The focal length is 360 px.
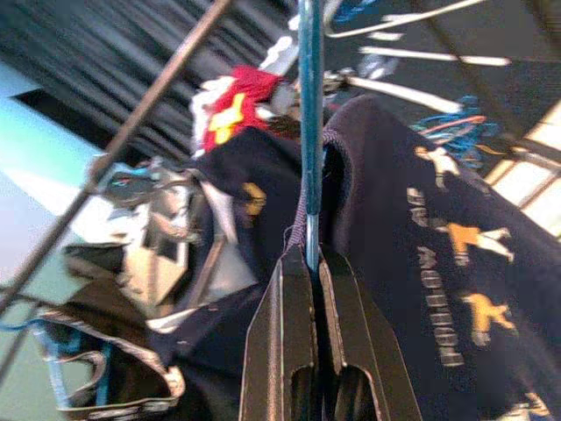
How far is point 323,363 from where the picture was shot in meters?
0.074

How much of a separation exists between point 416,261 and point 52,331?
1.966 feet

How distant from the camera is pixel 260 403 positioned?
2.41 inches

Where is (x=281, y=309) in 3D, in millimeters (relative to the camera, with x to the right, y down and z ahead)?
(0, 22, 76)

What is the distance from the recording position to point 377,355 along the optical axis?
0.220ft

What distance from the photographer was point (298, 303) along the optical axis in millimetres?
77

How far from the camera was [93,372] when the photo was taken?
56.1 centimetres

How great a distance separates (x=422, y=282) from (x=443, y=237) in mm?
32

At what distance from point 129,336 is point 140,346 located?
2.6 cm

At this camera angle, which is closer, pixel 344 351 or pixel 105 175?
pixel 344 351

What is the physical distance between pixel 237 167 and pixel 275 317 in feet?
1.540

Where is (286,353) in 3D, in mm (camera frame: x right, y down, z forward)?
(1, 27, 67)

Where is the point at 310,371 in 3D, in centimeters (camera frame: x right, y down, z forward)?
(0.5, 3.0, 6.5)

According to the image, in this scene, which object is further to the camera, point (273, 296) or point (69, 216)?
point (69, 216)

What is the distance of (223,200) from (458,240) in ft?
1.213

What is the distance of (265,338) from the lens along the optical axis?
7.1cm

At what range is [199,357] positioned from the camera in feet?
1.558

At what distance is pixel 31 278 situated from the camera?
0.506 m

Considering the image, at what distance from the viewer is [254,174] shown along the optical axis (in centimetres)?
54.1

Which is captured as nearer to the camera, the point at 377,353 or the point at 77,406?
the point at 377,353

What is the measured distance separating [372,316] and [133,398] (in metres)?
0.618
